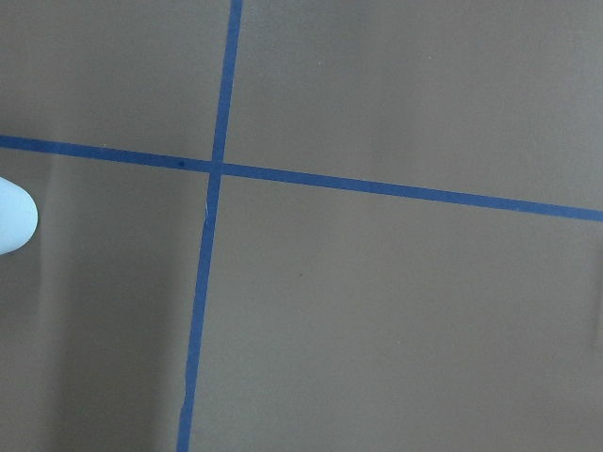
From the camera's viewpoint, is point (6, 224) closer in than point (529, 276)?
yes

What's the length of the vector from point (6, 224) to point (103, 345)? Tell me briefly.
Somewhere around 12.6 centimeters.

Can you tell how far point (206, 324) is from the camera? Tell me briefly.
Close to 37.4 centimeters.

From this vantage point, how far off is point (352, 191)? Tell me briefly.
About 38.9 centimeters from the camera.

